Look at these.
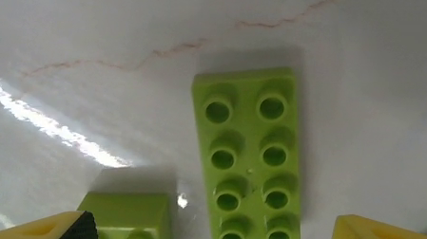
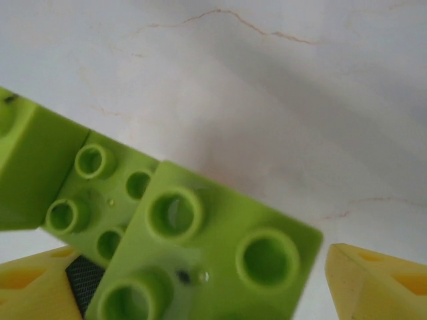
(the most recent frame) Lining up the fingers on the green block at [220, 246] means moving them 0.001 m right and 0.032 m up.
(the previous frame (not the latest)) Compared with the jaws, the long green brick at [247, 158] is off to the right.
